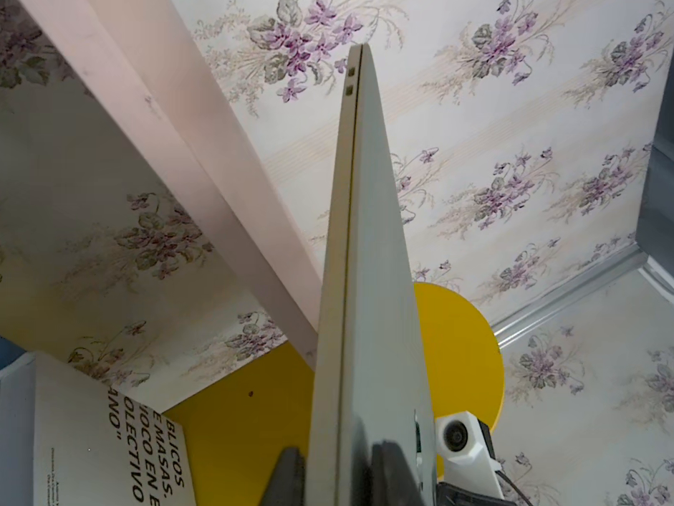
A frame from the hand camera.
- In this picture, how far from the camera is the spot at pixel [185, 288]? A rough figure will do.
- 56 cm
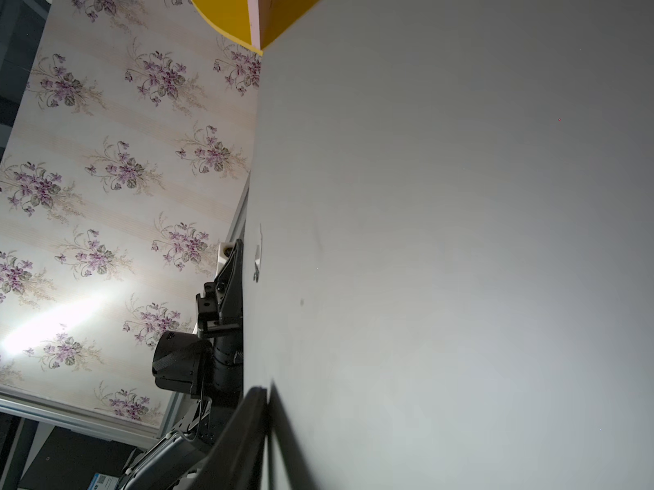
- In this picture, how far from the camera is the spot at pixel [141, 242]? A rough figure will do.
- 67 cm
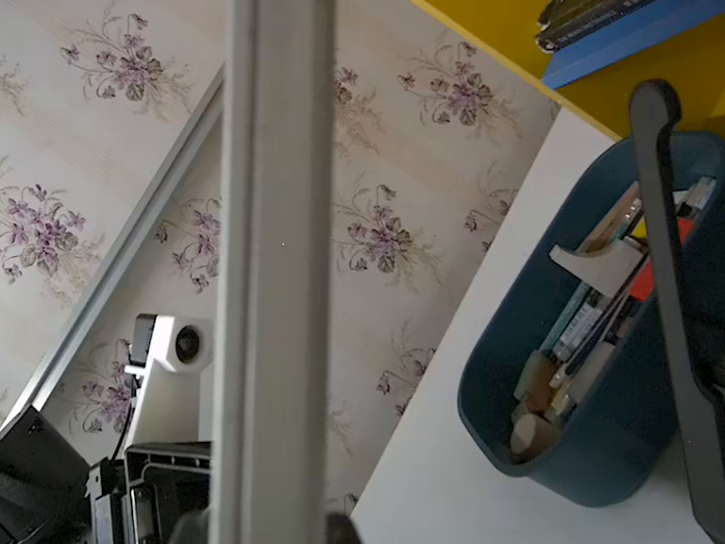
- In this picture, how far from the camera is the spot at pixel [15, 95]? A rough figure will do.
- 73 cm
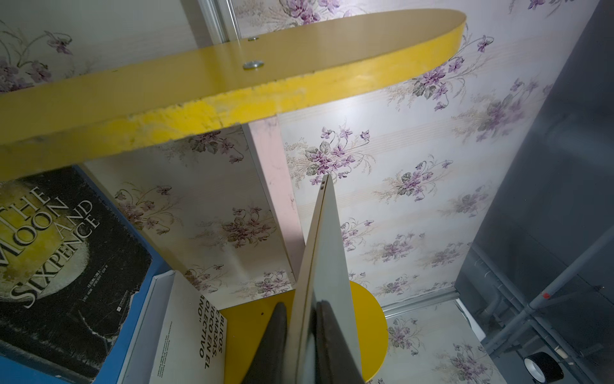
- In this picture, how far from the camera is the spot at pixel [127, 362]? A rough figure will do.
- 28 cm
